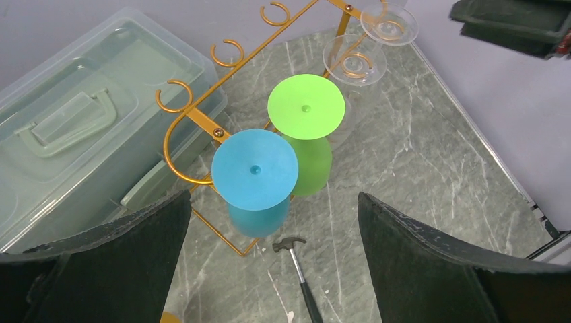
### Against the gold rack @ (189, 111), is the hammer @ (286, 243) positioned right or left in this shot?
Right.

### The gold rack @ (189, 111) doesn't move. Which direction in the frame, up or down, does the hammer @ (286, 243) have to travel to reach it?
Up.

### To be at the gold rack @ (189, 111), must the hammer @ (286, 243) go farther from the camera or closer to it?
Closer.

